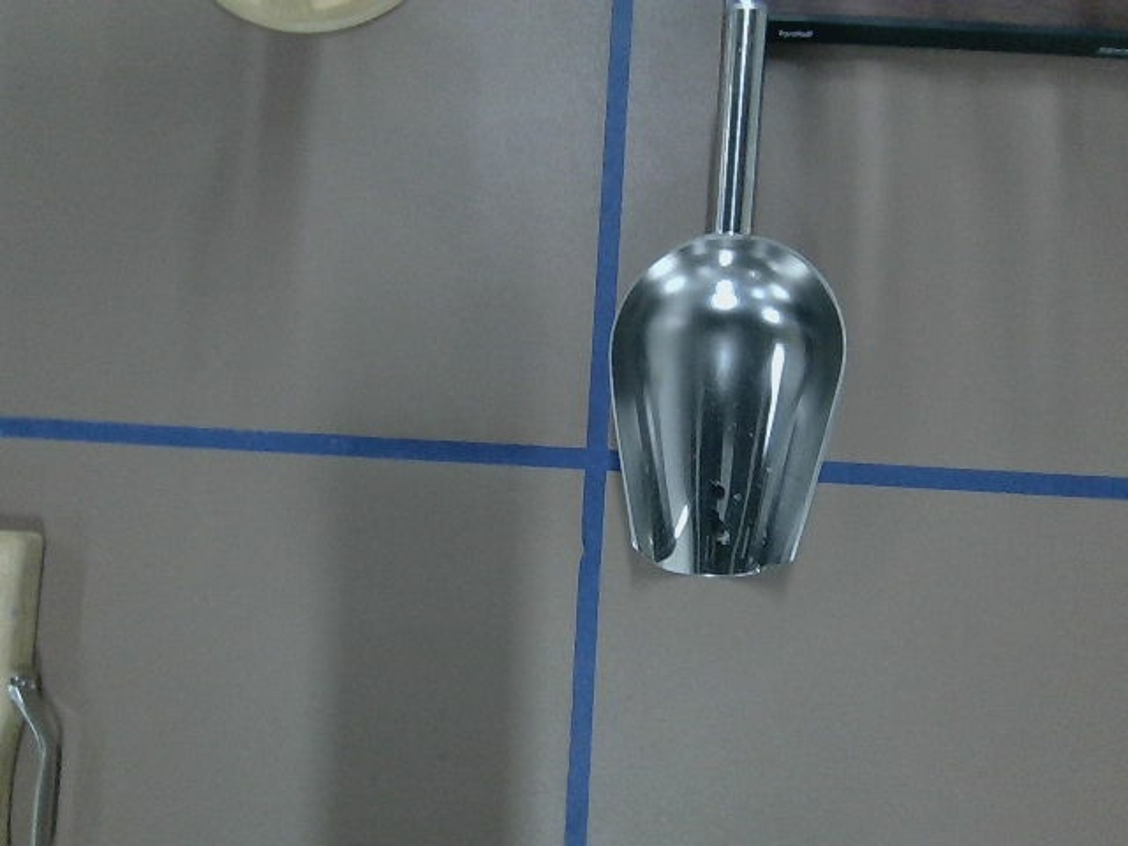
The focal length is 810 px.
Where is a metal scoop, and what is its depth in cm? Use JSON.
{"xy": [730, 335], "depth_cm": 33.7}
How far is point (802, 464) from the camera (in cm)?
34.6
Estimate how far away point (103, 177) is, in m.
0.40
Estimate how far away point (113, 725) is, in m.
0.38
